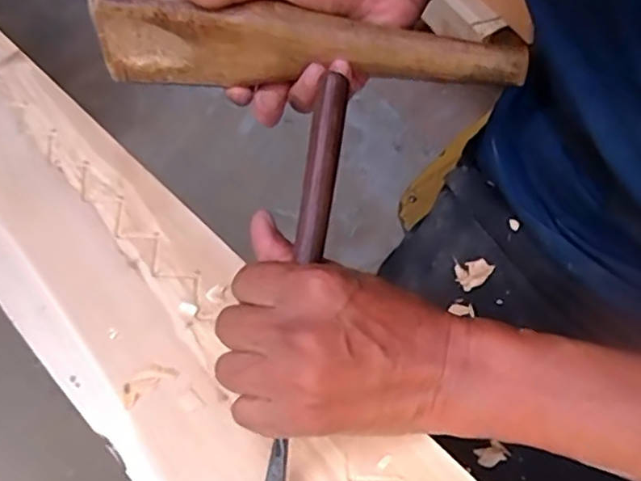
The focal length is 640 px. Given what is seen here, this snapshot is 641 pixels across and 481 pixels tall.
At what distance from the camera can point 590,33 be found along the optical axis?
0.313 m

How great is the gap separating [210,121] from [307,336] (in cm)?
106.0

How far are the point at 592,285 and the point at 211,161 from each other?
96.5 centimetres

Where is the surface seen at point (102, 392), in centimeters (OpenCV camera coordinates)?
(-12.6, 8.9, 38.9)

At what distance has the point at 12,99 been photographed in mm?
534

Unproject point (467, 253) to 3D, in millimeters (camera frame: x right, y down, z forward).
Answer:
(114, 10, 480)

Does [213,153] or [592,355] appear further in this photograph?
[213,153]

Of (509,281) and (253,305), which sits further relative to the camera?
(509,281)

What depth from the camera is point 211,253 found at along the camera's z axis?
0.437 meters

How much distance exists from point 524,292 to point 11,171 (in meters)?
0.392

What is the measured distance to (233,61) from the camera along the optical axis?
425mm

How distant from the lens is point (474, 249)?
48.0 cm

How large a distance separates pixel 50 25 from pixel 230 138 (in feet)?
2.180

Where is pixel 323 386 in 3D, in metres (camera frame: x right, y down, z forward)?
(0.002, 0.068, 0.299)

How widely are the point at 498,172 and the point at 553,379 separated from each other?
22.3cm

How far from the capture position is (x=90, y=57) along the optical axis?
153.7 cm

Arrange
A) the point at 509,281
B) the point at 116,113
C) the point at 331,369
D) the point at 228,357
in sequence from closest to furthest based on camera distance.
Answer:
the point at 331,369, the point at 228,357, the point at 509,281, the point at 116,113

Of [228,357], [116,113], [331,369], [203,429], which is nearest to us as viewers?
[331,369]

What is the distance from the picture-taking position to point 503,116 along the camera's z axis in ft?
1.632

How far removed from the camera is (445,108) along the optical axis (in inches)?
47.46

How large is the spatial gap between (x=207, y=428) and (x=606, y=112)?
0.283 m

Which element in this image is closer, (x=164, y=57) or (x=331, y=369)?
(x=331, y=369)

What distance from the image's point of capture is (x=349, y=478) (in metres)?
0.342
